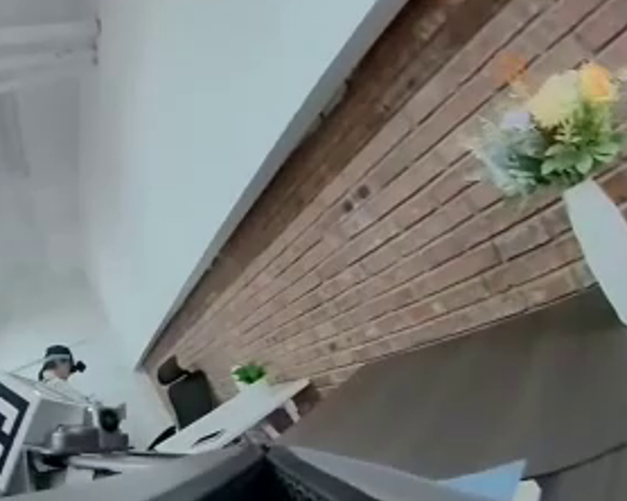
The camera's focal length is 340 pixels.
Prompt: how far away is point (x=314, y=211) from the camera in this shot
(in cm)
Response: 104.5 cm

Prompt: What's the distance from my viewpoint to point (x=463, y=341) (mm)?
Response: 767 mm

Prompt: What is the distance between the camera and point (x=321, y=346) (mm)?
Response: 1230 mm

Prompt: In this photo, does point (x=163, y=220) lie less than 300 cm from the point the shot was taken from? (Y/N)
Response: Y

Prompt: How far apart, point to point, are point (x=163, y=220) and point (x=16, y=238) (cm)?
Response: 261.2 cm

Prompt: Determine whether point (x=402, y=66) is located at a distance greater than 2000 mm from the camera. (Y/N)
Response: N

